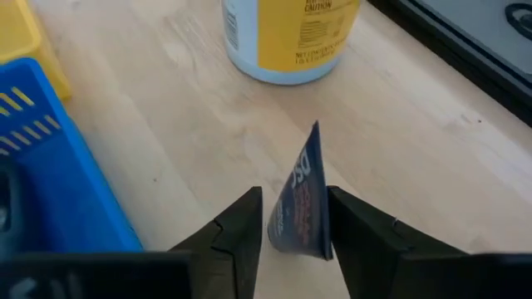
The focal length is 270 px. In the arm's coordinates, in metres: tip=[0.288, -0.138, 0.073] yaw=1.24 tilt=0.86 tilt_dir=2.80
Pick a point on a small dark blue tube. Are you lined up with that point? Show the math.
Small dark blue tube: at (300, 199)
Where the gripper would land if lowered vertically: (293, 195)
Error right in the picture ≈ 0.003 m
Error up in the picture ≈ -0.002 m
Picture right, in the arm's axes = (cos(yaw), sin(yaw)) = (cos(1.24), sin(1.24)) = (0.325, 0.946)
Picture up, in the arm's axes = (-sin(yaw), cos(yaw)) = (-0.946, 0.325)
Move = error right × picture right + error up × picture up = 0.003 × (0.325, 0.946) + (-0.002) × (-0.946, 0.325) = (0.003, 0.002) m
New position = tip + move = (0.288, -0.138) + (0.003, 0.002) = (0.291, -0.136) m
Distance to move = √(0.003² + 0.002²) = 0.004 m
Lined up (within 0.02 m)? 0.004 < 0.02, so yes
